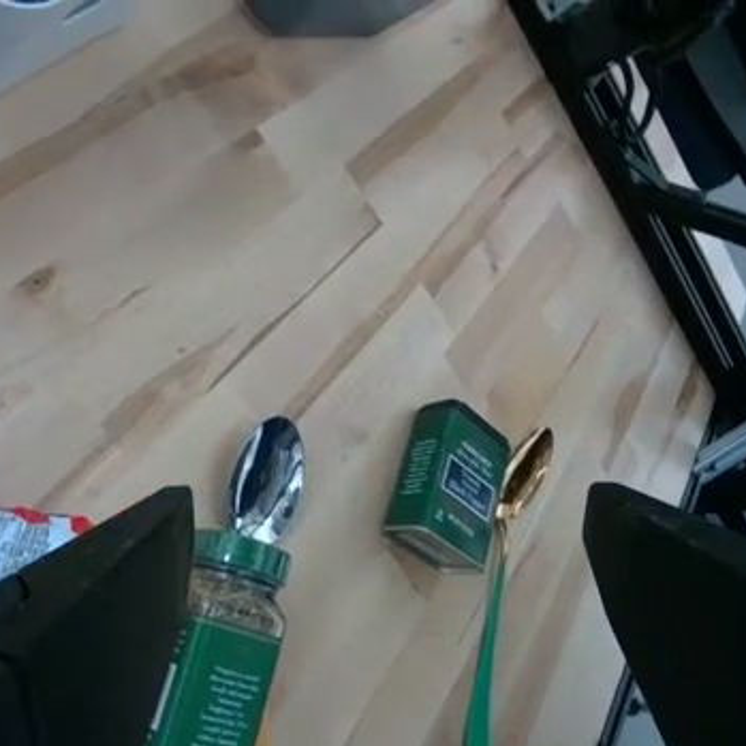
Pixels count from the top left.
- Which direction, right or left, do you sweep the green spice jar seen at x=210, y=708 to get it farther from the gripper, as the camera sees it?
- left
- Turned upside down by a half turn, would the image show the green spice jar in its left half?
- no
